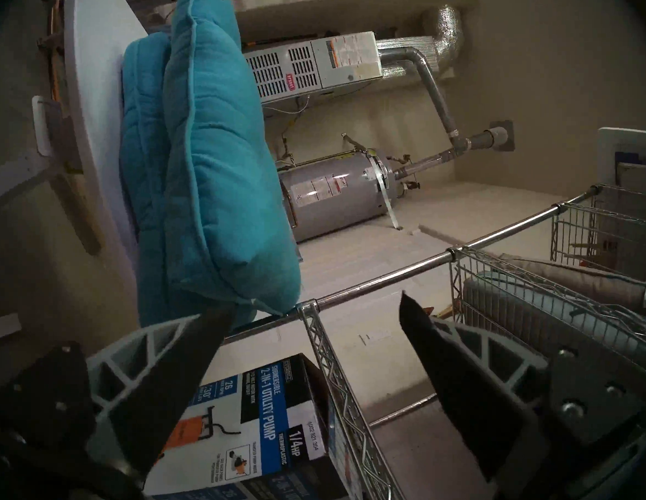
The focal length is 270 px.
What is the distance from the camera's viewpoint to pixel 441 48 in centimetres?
209.2

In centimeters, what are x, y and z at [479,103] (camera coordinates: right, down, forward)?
(154.4, -142.7, 236.6)

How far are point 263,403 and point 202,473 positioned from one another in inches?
4.97

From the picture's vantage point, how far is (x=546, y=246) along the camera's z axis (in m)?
1.360

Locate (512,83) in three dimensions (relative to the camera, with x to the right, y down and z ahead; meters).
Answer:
(1.635, -1.416, 1.943)

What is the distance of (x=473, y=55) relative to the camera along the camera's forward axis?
2.176 meters

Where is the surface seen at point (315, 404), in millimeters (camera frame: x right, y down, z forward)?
(-10, 217, 361)

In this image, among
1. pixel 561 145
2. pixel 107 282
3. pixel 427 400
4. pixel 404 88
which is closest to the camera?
pixel 427 400

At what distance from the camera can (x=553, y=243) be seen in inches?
27.38

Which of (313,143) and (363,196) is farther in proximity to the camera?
(313,143)

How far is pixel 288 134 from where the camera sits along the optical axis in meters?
2.436

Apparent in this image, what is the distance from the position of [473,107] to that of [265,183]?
301.9 centimetres

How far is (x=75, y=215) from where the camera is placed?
3.619ft

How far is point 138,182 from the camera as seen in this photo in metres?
0.276

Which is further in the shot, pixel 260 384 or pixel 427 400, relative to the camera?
pixel 427 400

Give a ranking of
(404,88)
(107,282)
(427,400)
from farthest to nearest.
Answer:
(404,88), (107,282), (427,400)

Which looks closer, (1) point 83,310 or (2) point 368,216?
(1) point 83,310

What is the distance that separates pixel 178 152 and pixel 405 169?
8.435ft

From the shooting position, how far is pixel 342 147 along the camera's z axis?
103.76 inches

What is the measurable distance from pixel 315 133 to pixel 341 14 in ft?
3.390

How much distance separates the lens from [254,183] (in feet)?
0.803

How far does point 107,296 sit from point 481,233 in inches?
89.28

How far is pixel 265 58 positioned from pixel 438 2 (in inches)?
64.88
